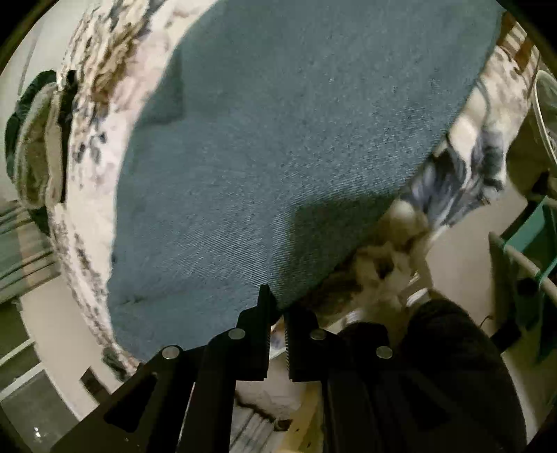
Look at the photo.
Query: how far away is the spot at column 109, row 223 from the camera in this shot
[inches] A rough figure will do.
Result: About 11 inches.
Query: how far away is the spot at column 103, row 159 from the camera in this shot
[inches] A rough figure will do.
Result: About 10 inches.
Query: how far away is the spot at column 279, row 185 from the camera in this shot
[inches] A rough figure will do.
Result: About 5 inches.
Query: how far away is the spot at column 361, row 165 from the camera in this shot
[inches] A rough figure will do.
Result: About 5 inches.
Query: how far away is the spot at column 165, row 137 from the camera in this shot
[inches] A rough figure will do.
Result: About 6 inches.
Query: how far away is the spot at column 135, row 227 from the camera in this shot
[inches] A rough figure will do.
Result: About 8 inches.
